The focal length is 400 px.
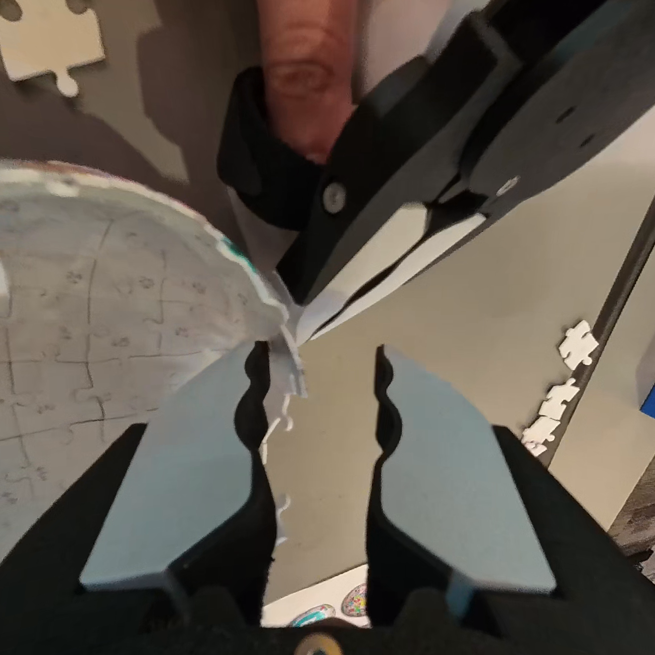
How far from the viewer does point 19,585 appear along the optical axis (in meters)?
0.055

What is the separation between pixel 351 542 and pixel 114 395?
19.8 centimetres

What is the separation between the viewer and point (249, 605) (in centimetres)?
23.9

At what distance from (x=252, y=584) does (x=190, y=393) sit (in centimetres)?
20.5

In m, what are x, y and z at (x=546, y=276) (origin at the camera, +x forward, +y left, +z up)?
(0.248, -0.130, 0.028)

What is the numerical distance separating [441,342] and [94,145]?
0.185 m

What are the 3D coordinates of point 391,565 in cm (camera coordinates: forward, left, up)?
(6.7, -1.2, -4.3)

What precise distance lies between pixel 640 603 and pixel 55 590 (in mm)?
86

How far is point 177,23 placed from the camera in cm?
14.4

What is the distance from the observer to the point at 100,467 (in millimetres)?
76

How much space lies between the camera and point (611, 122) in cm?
11.0

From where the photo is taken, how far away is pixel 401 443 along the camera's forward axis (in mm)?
84

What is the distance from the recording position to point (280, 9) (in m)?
0.094

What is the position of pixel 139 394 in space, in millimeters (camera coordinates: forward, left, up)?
(169, 80, -30)

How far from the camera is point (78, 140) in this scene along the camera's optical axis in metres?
0.143

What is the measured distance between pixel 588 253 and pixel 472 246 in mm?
89

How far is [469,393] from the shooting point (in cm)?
26.1

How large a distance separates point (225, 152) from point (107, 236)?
0.131 ft
